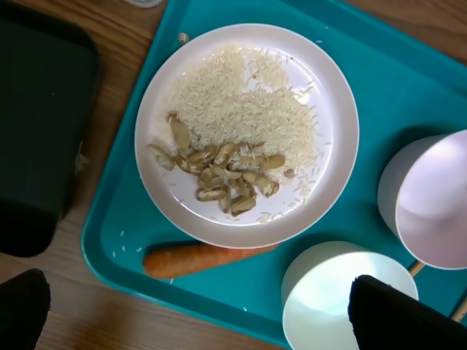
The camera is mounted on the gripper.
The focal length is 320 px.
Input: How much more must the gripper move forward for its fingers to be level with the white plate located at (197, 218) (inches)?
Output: About 6.7 inches
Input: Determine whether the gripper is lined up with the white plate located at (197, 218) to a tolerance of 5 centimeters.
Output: Nope
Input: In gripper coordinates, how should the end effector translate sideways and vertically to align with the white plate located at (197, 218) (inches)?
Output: Left 0.1 inches; down 3.5 inches
